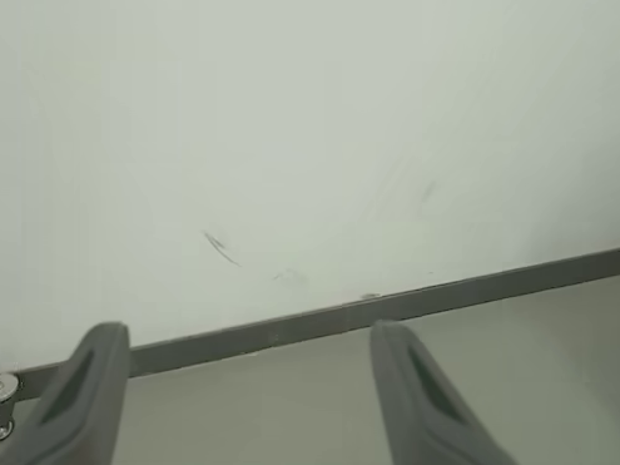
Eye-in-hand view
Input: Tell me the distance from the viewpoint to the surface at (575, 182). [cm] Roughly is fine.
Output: I'd say 82 cm.
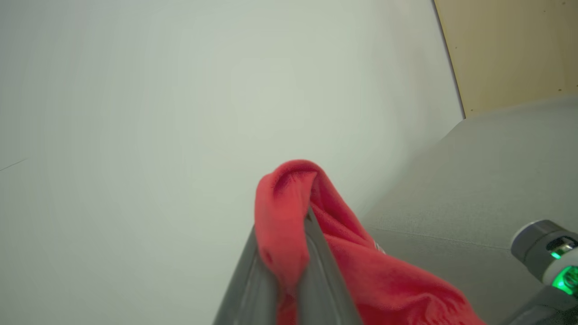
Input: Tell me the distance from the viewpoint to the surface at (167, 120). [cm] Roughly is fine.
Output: I'd say 54 cm.
